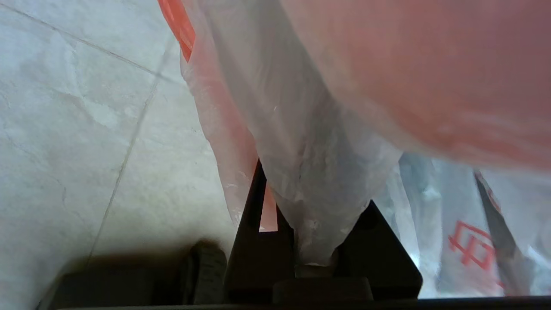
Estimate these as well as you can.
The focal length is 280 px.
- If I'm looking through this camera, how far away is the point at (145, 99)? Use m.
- About 0.359 m
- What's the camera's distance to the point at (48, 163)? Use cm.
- About 41.4 cm
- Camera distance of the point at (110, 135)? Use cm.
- About 39.1 cm
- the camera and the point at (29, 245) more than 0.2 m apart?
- Yes
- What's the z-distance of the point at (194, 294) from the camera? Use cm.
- About 47.4 cm
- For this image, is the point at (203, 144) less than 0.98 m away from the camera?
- Yes
